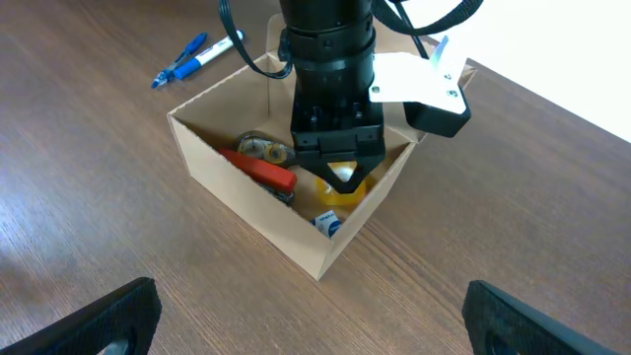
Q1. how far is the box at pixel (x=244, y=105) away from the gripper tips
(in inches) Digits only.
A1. 12.3

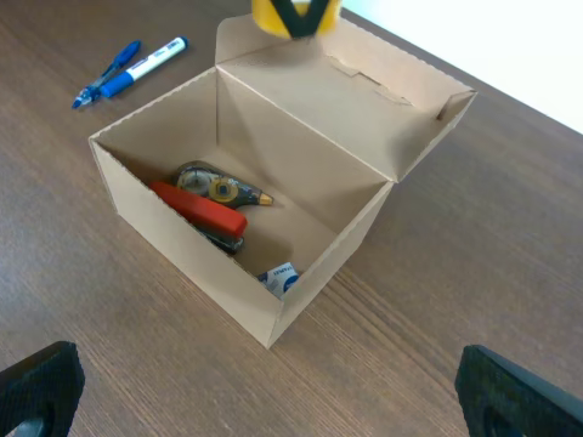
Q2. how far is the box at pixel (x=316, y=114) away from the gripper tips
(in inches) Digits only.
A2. 10.8

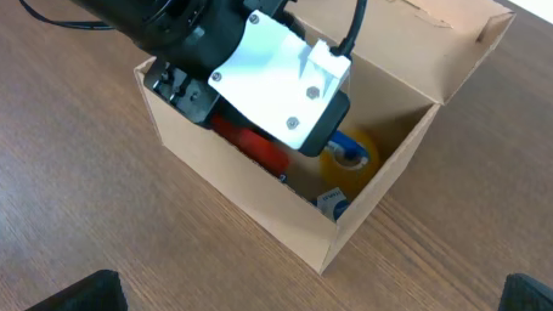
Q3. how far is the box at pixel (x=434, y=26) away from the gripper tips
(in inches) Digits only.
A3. 13.8

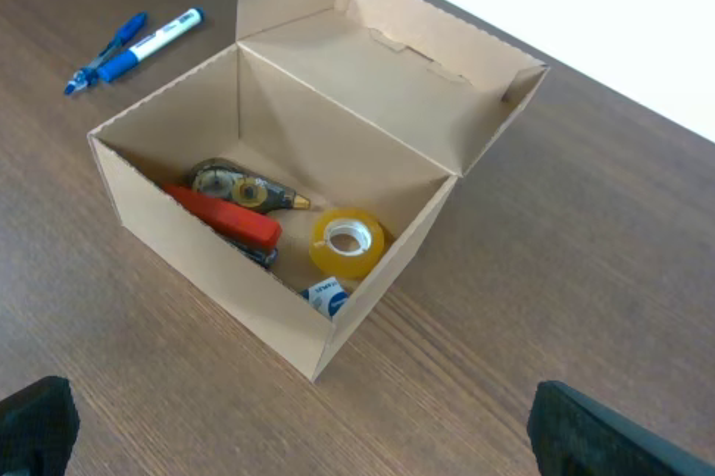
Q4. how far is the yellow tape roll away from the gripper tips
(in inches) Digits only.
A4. 10.4

